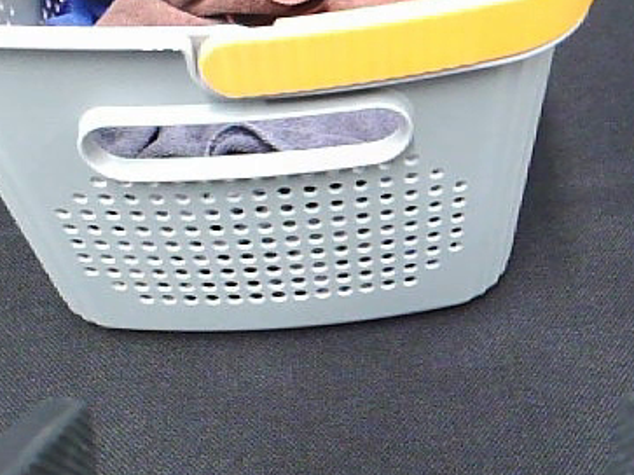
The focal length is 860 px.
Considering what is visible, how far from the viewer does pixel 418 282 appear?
39.8cm

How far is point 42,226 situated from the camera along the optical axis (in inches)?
14.36

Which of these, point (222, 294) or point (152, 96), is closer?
point (152, 96)

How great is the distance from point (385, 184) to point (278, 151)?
0.148 ft

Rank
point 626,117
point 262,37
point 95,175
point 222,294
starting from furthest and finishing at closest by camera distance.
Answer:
point 626,117
point 222,294
point 95,175
point 262,37

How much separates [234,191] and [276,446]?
127 millimetres

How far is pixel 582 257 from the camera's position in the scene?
1.459ft

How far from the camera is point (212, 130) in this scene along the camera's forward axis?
40.9 centimetres

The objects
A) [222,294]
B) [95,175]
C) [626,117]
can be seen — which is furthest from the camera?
[626,117]

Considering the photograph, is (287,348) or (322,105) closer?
(322,105)

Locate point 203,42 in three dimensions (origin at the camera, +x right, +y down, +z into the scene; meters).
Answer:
(-0.036, -0.062, 0.277)

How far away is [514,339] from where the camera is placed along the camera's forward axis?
0.417m

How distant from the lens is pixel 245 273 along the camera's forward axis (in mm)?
383

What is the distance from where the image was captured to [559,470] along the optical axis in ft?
1.226

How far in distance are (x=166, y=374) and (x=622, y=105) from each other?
30.9cm

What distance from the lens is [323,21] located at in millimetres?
275

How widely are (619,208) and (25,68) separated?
0.315 metres

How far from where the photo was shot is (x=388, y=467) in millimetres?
382

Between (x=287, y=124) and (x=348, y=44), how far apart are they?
7.8 centimetres

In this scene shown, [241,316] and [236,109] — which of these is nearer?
[236,109]

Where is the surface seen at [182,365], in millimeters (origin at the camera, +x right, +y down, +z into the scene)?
(-66, 63, 425)

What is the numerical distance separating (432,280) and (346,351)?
5.7 cm

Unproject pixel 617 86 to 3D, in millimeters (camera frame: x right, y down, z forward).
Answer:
(185, -93, 526)
